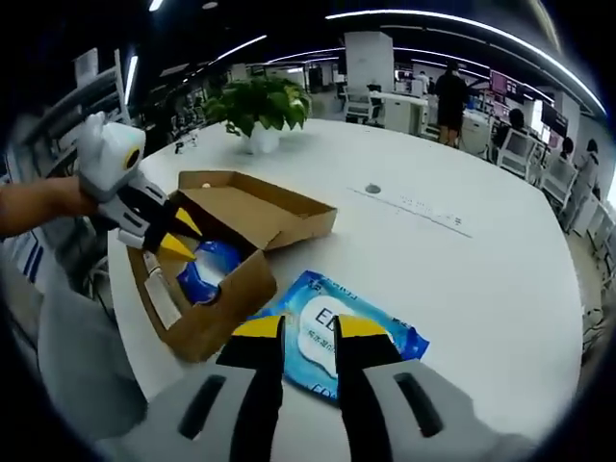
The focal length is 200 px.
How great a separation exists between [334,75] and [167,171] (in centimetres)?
557.3

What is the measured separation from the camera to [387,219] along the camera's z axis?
1.219 ft

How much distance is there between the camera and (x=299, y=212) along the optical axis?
0.375m

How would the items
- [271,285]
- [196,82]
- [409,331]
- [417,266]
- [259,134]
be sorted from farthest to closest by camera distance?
[196,82] → [259,134] → [417,266] → [271,285] → [409,331]

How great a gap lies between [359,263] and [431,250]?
0.134 m

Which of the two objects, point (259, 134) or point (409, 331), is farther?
point (259, 134)

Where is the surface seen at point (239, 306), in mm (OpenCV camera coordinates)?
(-82, 94, 217)

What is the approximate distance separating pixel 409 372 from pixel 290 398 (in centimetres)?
18.8

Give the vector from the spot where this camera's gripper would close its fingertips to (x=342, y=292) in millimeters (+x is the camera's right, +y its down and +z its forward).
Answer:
(27, 18, 93)

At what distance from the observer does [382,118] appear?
2.753 meters

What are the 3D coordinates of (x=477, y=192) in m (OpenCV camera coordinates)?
(0.486, -0.102, 0.425)

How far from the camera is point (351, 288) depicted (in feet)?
0.891

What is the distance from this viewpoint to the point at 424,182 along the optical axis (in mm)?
469

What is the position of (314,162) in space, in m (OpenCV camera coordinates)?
(0.017, -0.199, 0.595)

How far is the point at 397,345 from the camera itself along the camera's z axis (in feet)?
0.563

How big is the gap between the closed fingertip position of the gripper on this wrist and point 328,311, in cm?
8.9

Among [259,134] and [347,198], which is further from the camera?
[259,134]

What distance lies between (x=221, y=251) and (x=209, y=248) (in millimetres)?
23

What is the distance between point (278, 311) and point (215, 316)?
0.234 ft

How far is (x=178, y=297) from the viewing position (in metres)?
0.267

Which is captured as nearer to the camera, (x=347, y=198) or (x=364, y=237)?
(x=364, y=237)

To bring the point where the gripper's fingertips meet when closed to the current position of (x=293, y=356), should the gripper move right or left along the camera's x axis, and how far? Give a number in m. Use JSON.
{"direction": "left", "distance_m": 0.027}

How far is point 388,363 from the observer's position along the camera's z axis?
0.061m

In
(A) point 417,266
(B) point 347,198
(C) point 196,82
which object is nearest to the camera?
(A) point 417,266

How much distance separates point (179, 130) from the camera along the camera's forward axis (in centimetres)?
421.1

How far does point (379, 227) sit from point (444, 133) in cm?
255.9

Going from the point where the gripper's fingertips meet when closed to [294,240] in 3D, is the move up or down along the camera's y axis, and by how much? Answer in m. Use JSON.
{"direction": "up", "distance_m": 0.039}
